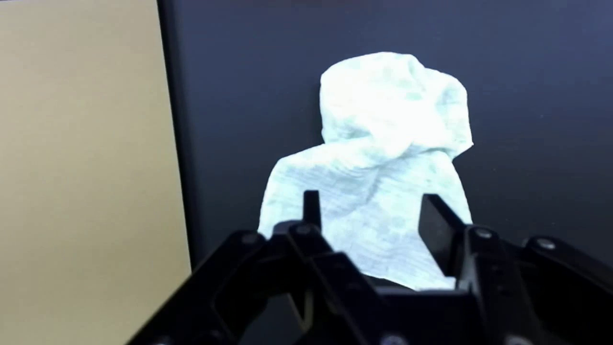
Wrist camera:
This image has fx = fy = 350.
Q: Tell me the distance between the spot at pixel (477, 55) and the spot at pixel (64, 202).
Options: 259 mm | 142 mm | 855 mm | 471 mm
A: 471 mm
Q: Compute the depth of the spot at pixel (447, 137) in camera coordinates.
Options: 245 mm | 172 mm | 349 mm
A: 349 mm
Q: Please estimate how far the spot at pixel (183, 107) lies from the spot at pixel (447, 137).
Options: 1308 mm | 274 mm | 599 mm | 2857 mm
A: 274 mm
